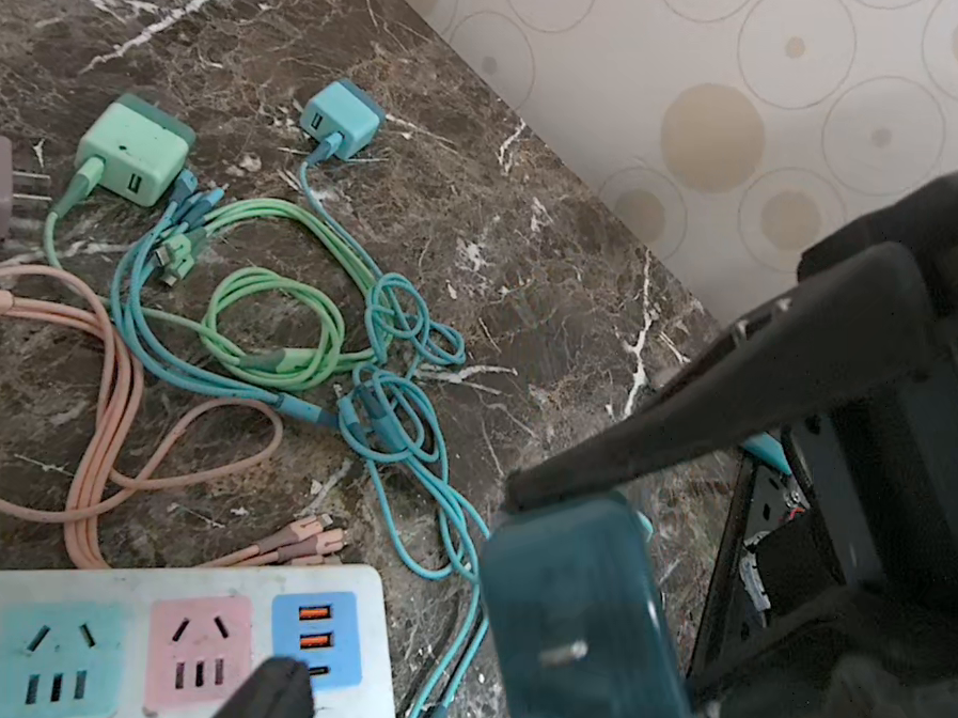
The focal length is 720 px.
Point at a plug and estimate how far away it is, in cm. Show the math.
Position in the image: (570, 594)
Opposite edges: (503, 677), (671, 640)
Size in pixels = √((671 - 503)² + (677 - 640)²) = 172 px
Actual size ≈ 2.6 cm
Depth = focal length · actual size / size in pixels = 720 · 2.6 / 172 = 10.9 cm
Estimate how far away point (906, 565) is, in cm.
15.2
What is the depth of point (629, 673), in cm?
10.6
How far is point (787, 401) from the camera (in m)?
0.120
